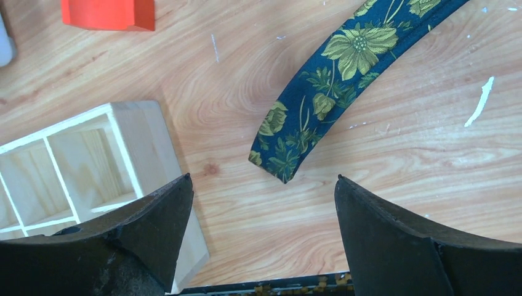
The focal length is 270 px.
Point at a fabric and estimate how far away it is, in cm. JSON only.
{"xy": [388, 24], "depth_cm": 16.9}
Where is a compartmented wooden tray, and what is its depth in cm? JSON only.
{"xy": [96, 160], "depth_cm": 25.6}
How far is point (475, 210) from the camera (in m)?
0.187
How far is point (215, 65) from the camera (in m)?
0.221
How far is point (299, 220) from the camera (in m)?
0.227
